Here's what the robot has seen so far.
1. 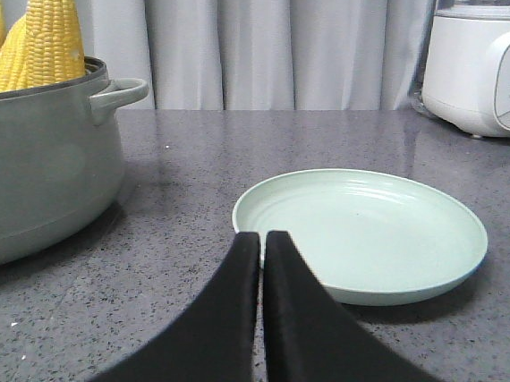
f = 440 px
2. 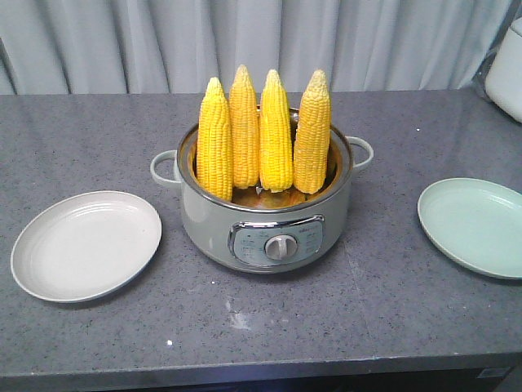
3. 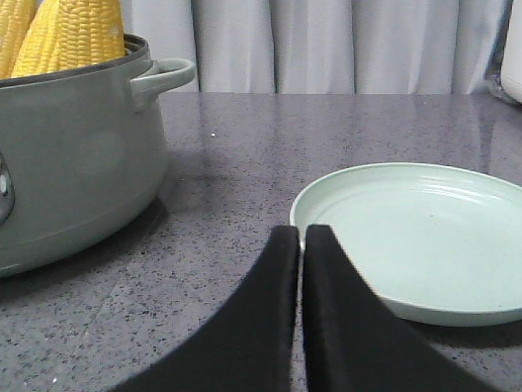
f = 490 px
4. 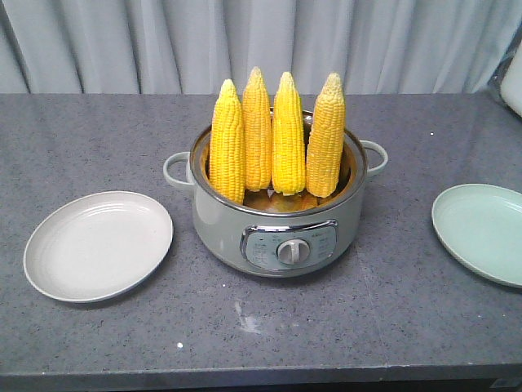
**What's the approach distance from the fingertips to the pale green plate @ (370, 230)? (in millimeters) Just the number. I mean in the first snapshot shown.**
231

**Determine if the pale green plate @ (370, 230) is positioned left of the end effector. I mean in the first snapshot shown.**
no

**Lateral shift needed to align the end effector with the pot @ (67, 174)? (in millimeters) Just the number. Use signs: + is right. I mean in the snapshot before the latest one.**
-144

